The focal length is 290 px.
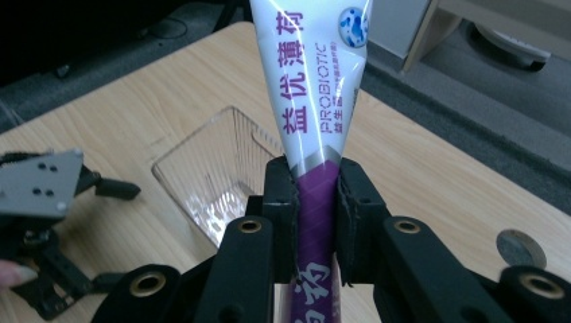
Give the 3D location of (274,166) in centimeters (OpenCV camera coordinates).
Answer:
(-0.4, 0.2, 9.6)

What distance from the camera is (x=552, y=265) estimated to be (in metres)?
0.309

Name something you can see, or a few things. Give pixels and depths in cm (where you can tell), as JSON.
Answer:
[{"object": "toothpaste tube", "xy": [317, 86], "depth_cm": 8.7}, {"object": "clear container", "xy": [214, 175]}]

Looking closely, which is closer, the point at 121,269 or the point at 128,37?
the point at 121,269

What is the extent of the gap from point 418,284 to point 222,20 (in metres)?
1.506

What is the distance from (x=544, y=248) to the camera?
32.0cm

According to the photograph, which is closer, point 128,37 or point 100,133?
point 100,133

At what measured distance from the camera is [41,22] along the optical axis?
1111mm

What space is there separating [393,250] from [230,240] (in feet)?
0.117

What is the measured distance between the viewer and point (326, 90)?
0.288 feet

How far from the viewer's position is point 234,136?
28.8 centimetres

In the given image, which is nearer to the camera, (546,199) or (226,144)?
(226,144)

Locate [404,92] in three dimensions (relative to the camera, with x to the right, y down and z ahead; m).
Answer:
(0.566, -0.327, 1.381)

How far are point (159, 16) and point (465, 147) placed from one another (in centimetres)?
155.0

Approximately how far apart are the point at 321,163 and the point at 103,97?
1.460 ft

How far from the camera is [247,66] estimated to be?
47.7 cm

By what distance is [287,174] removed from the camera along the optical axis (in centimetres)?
9.1

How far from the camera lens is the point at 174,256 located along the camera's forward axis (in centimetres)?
30.1
